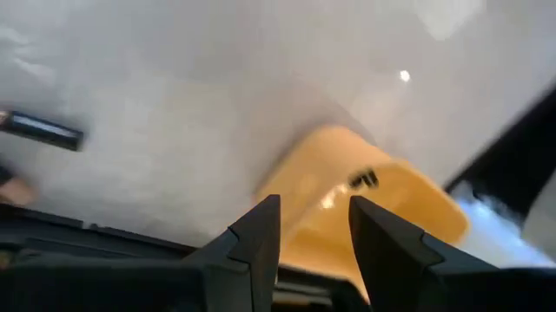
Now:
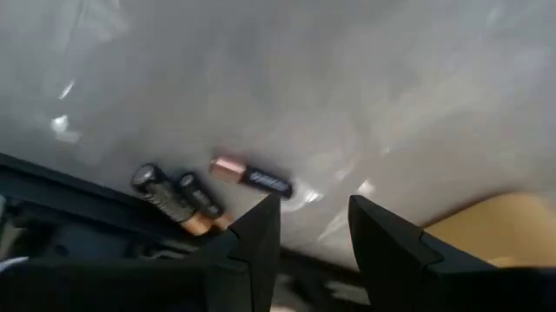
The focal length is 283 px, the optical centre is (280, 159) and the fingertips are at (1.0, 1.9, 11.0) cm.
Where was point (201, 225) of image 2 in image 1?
out of view
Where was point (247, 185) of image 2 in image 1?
[15, 132]
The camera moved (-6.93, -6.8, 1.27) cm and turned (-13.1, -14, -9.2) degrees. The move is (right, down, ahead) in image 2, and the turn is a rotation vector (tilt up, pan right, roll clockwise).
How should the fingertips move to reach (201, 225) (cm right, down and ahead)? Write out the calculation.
Match in image 1: out of view, so can't triangulate
Depth by eye ≈ 15.3 cm
Right of the camera = (x − centre x) × depth ÷ focal length = (201 − 280) × 15.3 ÷ 283 = -4.3 cm
Down from the camera = (y − centre y) × depth ÷ focal length = (225 − 159) × 15.3 ÷ 283 = 3.6 cm
Offset = (right, down, depth) − fingertips = (-4.3, 3.6, 15.3) − (1.0, 1.9, 11.0) = (-5.3, 1.7, 4.3) cm
Would closing now pinch that exact spot? no
